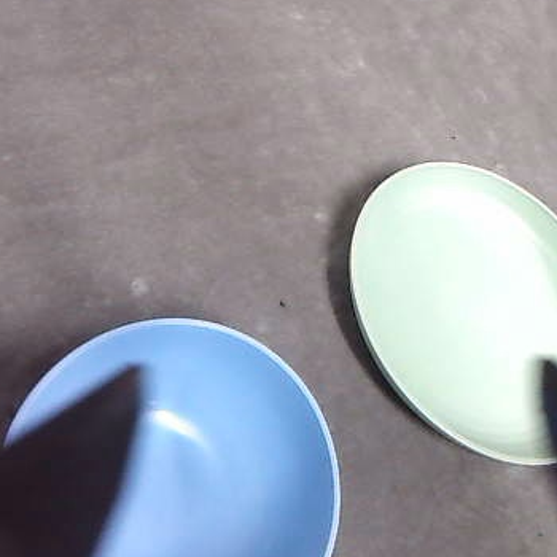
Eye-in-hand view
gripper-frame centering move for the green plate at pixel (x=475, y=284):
Right 0.085 meters / down 0.142 meters
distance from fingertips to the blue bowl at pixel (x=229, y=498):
0.241 meters
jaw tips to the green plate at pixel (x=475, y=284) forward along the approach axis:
0.319 meters
